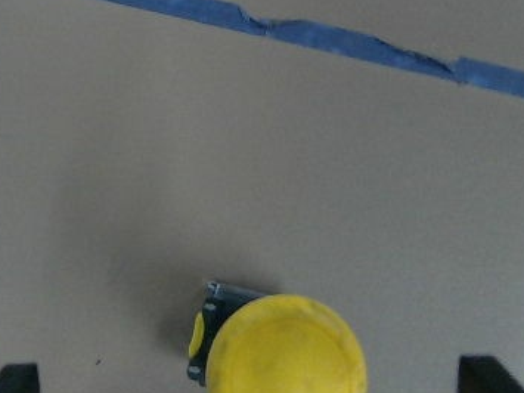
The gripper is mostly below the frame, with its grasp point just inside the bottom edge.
**Question:** From the wrist camera, does the yellow button near (287, 376) show up left or right of the gripper? Reply in plain English.
**Answer:** I'd say right.

